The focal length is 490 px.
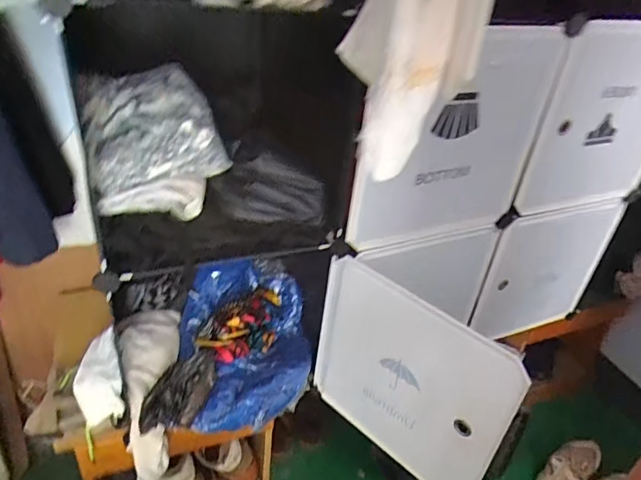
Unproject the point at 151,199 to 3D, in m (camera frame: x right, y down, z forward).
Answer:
(-0.238, -0.057, 0.695)

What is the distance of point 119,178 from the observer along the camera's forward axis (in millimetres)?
664

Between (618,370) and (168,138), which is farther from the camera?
(618,370)

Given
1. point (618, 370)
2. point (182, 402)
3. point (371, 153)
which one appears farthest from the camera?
point (618, 370)

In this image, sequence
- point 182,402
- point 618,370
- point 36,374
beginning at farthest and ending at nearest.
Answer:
1. point 618,370
2. point 36,374
3. point 182,402

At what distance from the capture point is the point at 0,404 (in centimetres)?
130.4

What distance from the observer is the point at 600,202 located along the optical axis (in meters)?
1.075

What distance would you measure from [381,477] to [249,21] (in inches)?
50.68

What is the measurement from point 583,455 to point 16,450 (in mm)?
1618

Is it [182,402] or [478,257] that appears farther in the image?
[478,257]

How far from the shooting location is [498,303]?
1151 mm

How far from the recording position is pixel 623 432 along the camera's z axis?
1815 mm

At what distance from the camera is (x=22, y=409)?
1.351 m

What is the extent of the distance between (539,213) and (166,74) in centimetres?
75.3

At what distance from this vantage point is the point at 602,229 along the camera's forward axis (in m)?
1.144

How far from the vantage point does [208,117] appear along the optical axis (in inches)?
28.39

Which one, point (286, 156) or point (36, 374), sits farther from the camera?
point (36, 374)

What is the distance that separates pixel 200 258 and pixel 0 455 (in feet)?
3.337

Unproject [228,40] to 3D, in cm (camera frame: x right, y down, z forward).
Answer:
(-15.4, -33.6, 82.9)

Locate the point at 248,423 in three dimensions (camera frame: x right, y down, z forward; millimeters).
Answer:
(-127, 325, 874)

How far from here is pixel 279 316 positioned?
3.458ft

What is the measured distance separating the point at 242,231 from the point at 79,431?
1.587 ft

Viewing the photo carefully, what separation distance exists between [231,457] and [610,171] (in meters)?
1.052
